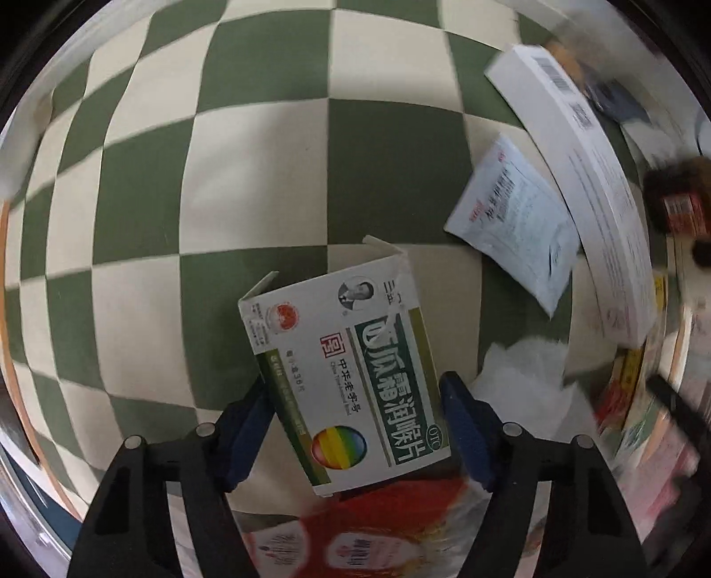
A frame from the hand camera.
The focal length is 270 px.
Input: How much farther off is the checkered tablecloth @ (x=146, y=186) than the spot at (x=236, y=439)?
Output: Depth difference is 0.034 m.
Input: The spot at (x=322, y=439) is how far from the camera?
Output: 0.098 m.
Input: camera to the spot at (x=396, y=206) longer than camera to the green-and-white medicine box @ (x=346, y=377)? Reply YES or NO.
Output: YES
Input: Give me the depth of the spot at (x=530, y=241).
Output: Roughly 0.136 m.
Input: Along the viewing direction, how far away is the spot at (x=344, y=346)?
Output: It's 0.097 m away.
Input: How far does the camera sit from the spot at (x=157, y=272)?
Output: Approximately 0.111 m.
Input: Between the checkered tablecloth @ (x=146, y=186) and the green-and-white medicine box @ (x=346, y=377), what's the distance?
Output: That's roughly 0.142 m.
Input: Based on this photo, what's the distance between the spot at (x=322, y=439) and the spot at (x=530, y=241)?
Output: approx 0.153 m
